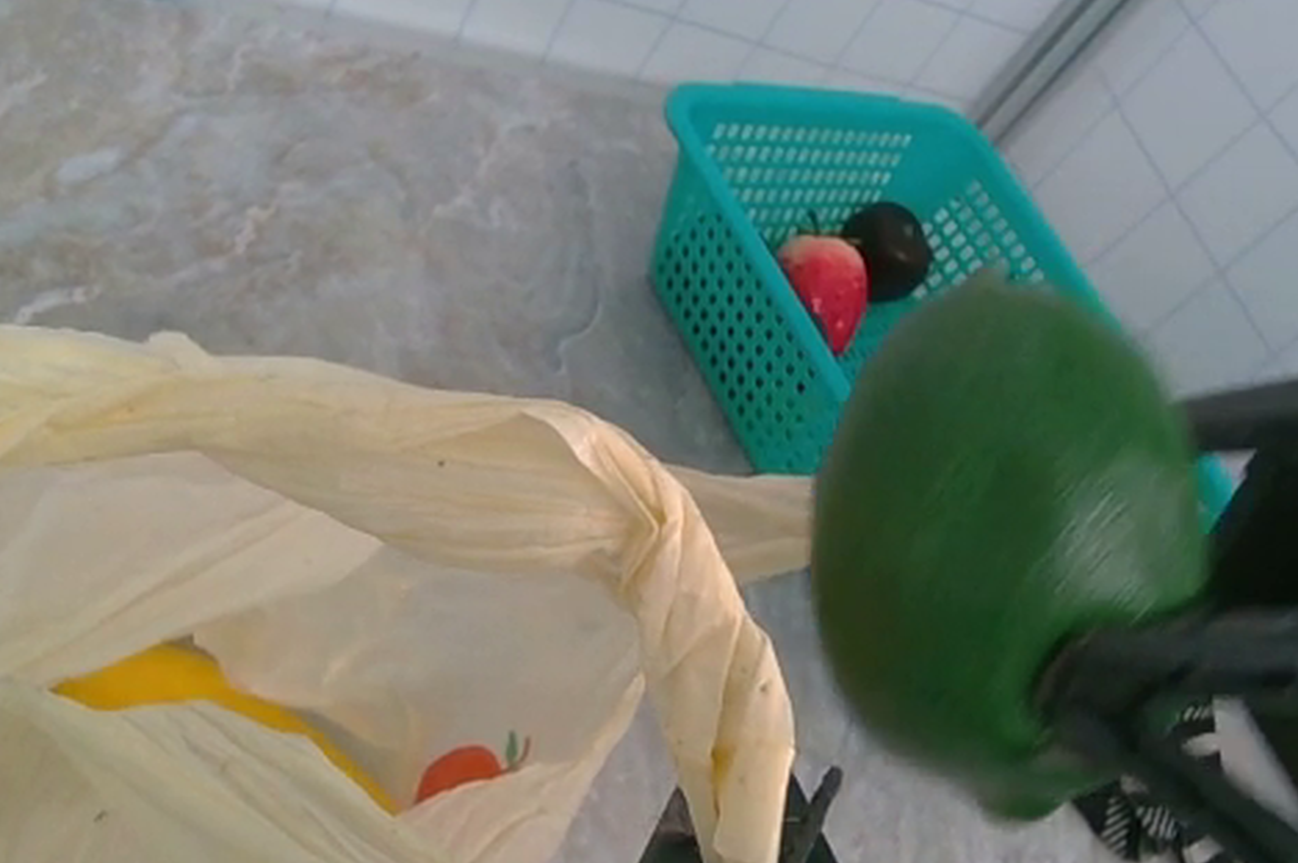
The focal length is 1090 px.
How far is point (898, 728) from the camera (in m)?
0.170
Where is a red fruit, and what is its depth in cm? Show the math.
Location: (823, 266)
Opposite edges: (804, 235), (858, 322)
Apparent span = sqrt((858 - 804)^2 + (322 - 235)^2) = 102 px
Actual span ≈ 6.0 cm
Distance = focal length * actual span / apparent span = 1090 * 6.0 / 102 = 64.1 cm
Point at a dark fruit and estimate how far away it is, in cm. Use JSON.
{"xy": [884, 230], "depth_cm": 67.3}
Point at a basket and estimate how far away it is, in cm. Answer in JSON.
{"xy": [781, 161], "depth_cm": 62.6}
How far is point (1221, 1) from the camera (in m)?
0.759
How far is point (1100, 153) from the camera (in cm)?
83.9
